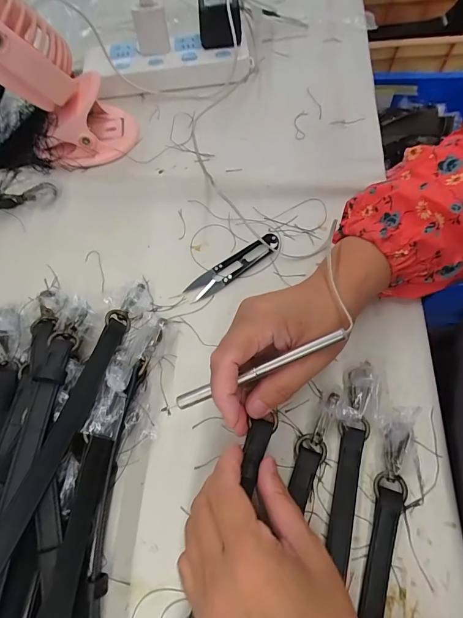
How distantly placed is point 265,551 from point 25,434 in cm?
17.0

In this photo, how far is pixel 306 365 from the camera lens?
241mm

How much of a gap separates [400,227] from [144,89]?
34.6 cm

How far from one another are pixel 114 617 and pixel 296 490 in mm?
147

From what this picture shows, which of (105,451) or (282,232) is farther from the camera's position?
(282,232)

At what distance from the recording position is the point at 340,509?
0.274 meters

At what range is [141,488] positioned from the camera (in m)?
0.272

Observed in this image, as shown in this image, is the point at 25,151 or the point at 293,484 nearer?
the point at 293,484

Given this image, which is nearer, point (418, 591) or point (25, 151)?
point (418, 591)

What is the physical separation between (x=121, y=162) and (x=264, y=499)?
358mm

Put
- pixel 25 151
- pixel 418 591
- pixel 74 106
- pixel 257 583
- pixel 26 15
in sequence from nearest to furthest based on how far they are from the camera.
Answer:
pixel 257 583 → pixel 418 591 → pixel 26 15 → pixel 74 106 → pixel 25 151

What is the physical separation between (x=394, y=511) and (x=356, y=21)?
551mm

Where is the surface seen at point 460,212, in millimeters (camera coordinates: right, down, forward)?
(173, -73, 269)

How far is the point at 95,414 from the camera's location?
26.3 centimetres

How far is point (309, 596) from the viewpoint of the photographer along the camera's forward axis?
0.594 ft

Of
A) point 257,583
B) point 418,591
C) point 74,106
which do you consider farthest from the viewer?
point 74,106

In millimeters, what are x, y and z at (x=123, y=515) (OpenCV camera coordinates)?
(-80, 152, 264)

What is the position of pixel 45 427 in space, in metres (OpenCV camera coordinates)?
(-0.128, 0.081, 0.246)

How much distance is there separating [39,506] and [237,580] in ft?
0.473

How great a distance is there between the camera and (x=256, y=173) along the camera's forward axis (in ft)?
1.234

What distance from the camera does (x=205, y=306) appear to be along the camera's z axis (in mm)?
332

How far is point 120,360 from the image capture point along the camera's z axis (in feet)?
0.973

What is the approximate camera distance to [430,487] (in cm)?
25.8
